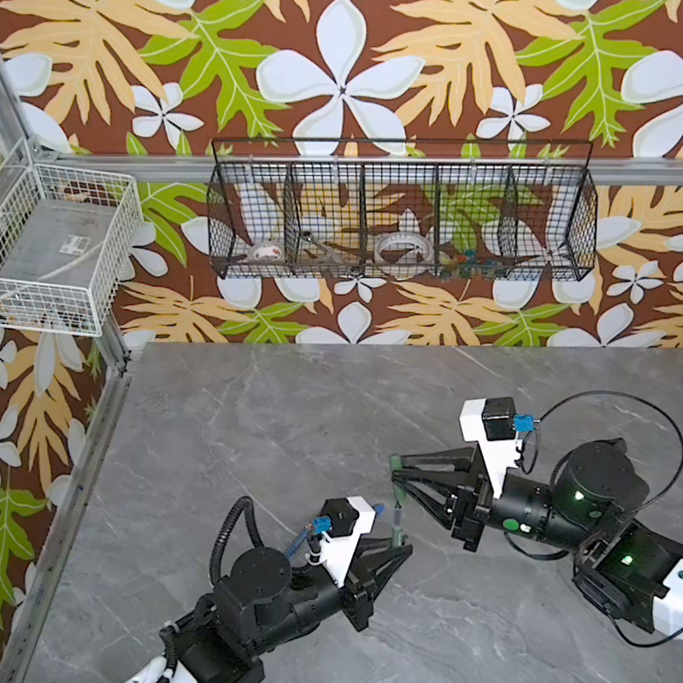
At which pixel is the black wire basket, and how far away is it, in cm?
(293, 210), 99.1 cm
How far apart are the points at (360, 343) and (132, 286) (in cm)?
43.6
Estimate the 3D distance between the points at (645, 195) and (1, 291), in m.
0.945
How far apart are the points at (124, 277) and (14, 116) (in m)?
0.314
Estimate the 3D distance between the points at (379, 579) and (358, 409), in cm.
47.6
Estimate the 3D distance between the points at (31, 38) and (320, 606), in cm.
82.2
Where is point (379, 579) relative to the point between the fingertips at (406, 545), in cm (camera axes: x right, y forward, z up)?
-3.2, -1.9, -3.5
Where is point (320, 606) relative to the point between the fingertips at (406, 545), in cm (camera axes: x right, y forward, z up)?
-9.2, -7.9, -4.7
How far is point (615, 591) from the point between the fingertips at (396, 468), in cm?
23.6
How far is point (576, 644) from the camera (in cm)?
87.6
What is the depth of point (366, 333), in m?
1.243
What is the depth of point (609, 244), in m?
1.074
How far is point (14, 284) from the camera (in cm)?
76.8
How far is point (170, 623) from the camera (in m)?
0.637
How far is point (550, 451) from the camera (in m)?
0.570
